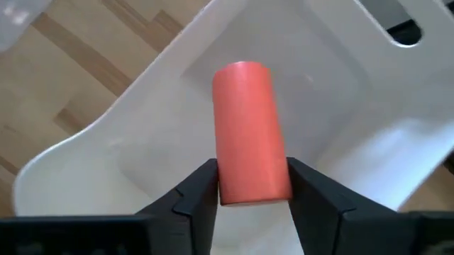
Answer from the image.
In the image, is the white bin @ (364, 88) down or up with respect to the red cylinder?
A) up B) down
A
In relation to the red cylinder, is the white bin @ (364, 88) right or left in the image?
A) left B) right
B
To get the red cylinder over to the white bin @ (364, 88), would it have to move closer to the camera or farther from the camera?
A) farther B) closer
A
